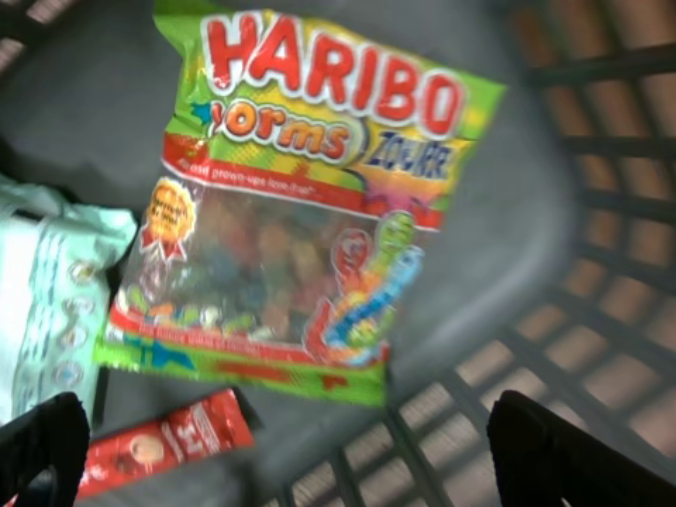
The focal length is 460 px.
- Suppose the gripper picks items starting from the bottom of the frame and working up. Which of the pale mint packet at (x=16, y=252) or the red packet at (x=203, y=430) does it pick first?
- The red packet
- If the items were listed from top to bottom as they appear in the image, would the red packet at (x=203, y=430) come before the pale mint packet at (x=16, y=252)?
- No
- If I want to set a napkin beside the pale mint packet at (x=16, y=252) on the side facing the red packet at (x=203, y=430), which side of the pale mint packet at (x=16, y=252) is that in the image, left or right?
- Right
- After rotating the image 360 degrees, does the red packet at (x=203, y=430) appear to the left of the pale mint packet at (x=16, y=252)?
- No
